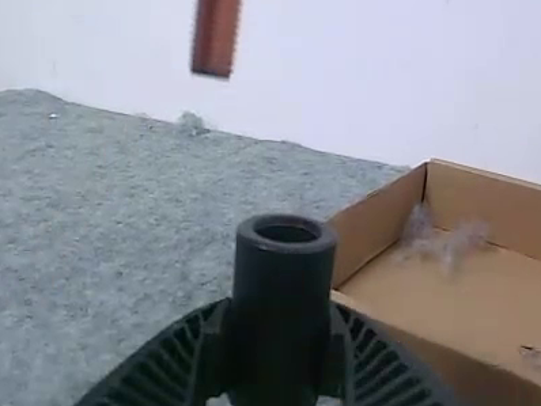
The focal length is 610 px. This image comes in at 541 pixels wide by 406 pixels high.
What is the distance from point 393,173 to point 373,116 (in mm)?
51

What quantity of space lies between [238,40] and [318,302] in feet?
1.456

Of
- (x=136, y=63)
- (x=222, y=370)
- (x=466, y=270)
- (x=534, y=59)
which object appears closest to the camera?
(x=222, y=370)

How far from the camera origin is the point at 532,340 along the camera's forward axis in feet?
0.871

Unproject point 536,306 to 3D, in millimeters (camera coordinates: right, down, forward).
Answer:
(128, 50, 288)

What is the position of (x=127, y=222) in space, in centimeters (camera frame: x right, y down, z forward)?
(-8.9, 1.2, 39.1)

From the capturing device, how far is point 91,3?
0.610 meters

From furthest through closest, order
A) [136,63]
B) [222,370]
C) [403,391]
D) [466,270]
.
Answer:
[136,63] > [466,270] > [222,370] > [403,391]

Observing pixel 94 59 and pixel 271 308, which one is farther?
pixel 94 59

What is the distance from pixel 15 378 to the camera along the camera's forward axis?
26.2 centimetres

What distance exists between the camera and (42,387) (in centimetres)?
25.5

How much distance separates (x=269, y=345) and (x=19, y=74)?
68.1cm

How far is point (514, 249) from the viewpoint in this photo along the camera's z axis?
0.331 metres

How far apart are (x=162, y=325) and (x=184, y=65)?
0.338 metres

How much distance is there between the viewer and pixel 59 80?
0.678 m

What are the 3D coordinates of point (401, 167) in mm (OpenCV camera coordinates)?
(102, -28, 472)

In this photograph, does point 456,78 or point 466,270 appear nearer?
point 466,270

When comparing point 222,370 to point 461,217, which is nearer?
point 222,370

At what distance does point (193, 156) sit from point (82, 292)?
0.204 meters

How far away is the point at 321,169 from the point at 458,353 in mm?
283

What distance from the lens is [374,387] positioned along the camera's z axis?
0.097 metres

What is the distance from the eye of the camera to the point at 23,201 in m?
0.428

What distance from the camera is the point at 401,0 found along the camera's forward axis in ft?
1.425
